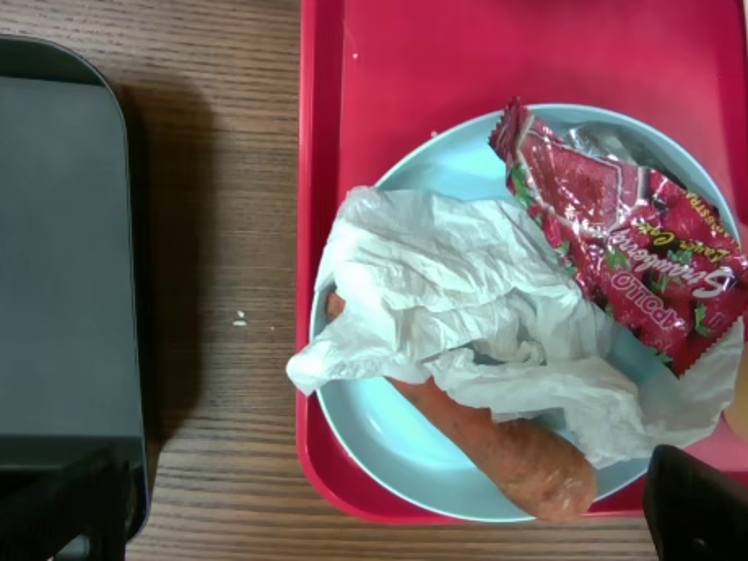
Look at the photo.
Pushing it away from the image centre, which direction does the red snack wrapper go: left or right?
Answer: right
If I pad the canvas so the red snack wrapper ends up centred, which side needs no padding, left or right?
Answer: left
